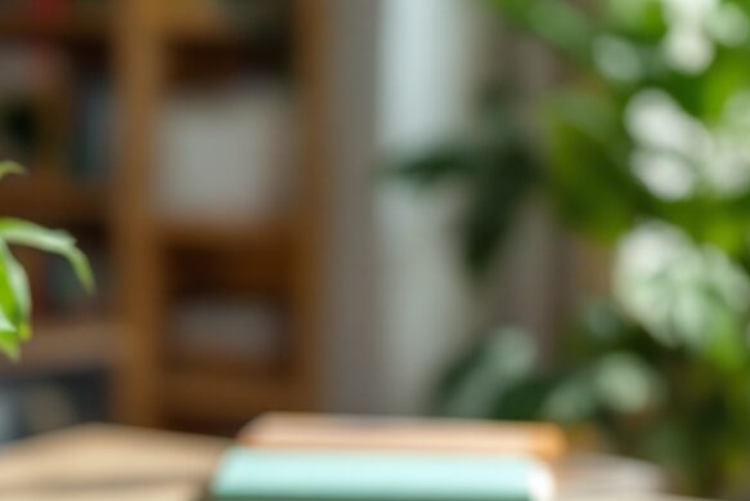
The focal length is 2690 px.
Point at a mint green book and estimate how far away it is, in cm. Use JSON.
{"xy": [377, 482], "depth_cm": 146.4}
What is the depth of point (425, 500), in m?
1.451
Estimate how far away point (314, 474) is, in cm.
148.2
